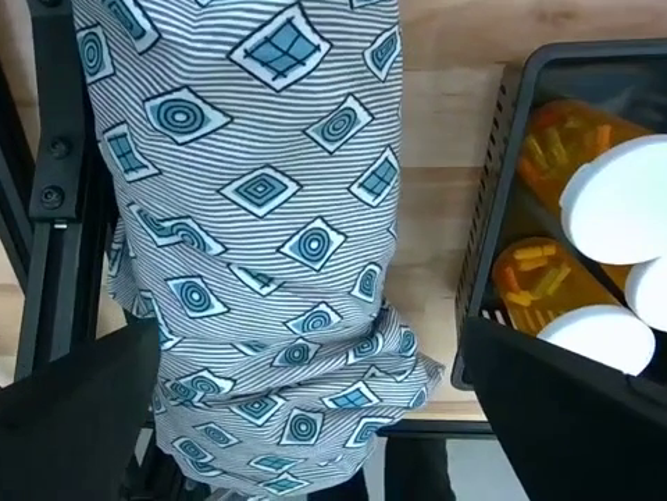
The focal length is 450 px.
Query: Checking alignment with the pill bottles seen at 630,209: does the arm go left or right?
Result: right
Query: Give the distance from the end effector fingertips to the patterned cloth seen at 270,209. Measure in cm. Number only.
Result: 4.0
Query: what's the forward distance to the pill bottles seen at 630,209 from the fingertips along the gripper's axis
Measure in cm. Number only.
Result: 4.2
Query: How far vertically does the pill bottles seen at 630,209 sit from the gripper's forward line, in the gripper's own frame in cm?
Result: 2.1 up
